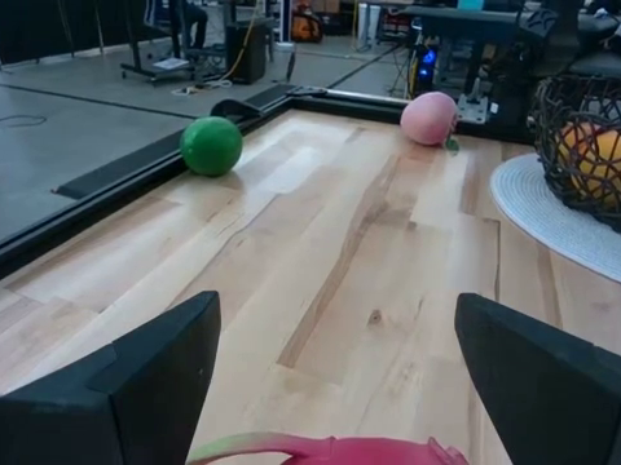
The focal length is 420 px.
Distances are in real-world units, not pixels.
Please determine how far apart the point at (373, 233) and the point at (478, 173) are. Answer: 20.9 cm
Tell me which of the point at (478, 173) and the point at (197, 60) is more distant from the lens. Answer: the point at (197, 60)
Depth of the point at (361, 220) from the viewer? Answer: 42.7 cm
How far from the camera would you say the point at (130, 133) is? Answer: 266.1 cm
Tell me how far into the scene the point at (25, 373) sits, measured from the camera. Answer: 26.3 cm
